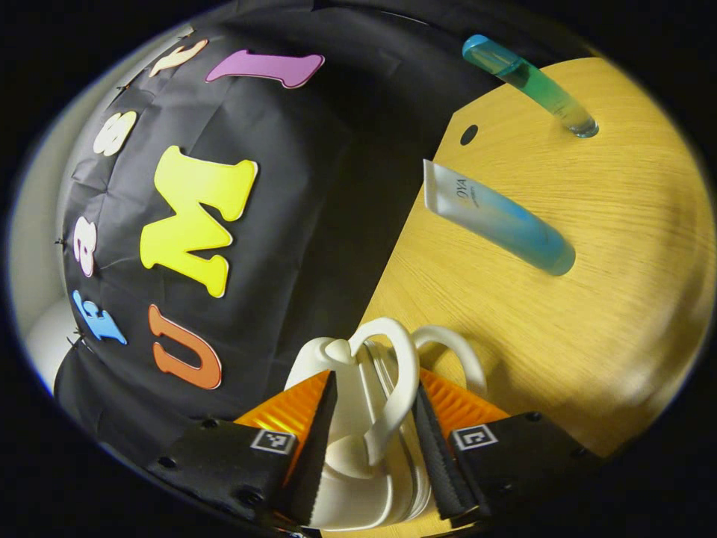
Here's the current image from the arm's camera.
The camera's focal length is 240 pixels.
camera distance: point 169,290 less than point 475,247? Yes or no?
No
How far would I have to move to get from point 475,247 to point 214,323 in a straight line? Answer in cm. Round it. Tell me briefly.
They're about 58 centimeters apart.
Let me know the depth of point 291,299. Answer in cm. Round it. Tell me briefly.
That's 49 centimeters.
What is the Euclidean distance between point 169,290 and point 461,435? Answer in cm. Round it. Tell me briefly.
Around 67 centimeters.
